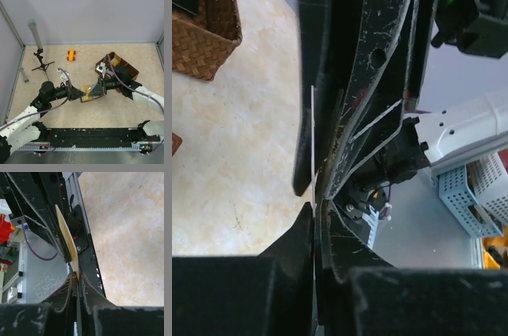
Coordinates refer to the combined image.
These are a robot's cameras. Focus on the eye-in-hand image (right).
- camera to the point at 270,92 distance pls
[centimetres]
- 49.3 centimetres
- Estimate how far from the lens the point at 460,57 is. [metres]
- 0.695 metres
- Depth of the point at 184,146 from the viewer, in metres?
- 0.338 metres
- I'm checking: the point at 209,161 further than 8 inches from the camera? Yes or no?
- yes
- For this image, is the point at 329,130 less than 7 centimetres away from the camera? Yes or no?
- no
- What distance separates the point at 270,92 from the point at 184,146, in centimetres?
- 19.6 centimetres
